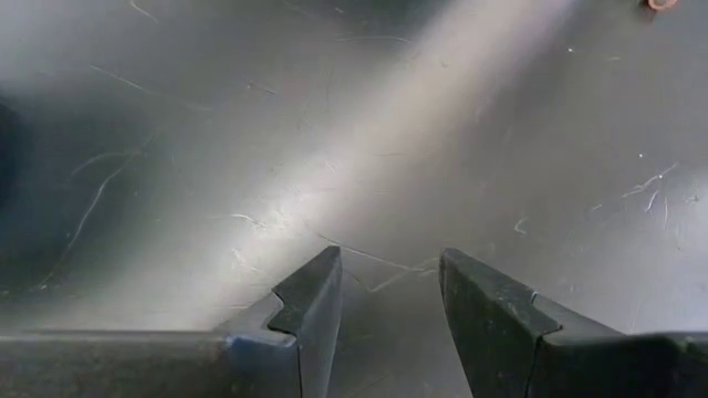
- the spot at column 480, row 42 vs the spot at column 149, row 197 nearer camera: The spot at column 149, row 197.
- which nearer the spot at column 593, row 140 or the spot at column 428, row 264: The spot at column 428, row 264.
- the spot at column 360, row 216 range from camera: 17.0 centimeters.
